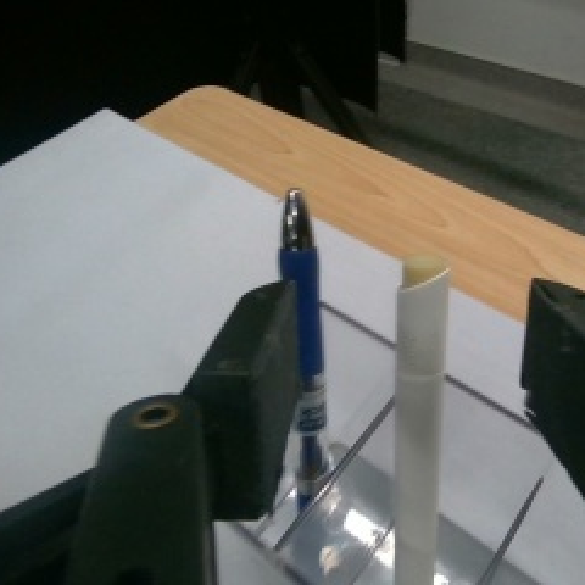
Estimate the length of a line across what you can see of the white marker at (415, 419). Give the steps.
Physical size ≈ 1.2 cm
Endpoints: (396, 419), (442, 421)
Apparent size = √((442 − 396)² + (421 − 419)²) = 46 px
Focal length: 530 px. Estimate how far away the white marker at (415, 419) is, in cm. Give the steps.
Distance from the camera = focal length × physical size ÷ apparent size = 530 × 1.2 ÷ 46 = 13.8 cm
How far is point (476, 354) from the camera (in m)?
0.27
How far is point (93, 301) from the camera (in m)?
0.30
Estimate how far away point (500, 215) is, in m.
0.36
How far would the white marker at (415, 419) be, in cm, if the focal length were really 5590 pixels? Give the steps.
Distance from the camera = focal length × physical size ÷ apparent size = 5590 × 1.2 ÷ 46 = 145.8 cm
